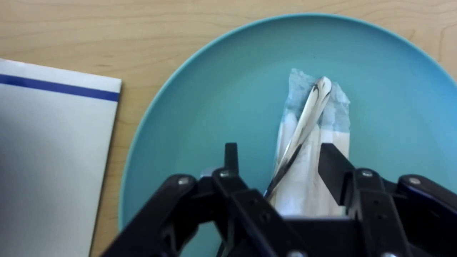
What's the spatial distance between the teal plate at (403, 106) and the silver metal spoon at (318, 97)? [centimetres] 7.3 cm
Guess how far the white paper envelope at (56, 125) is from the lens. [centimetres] 17.5 cm
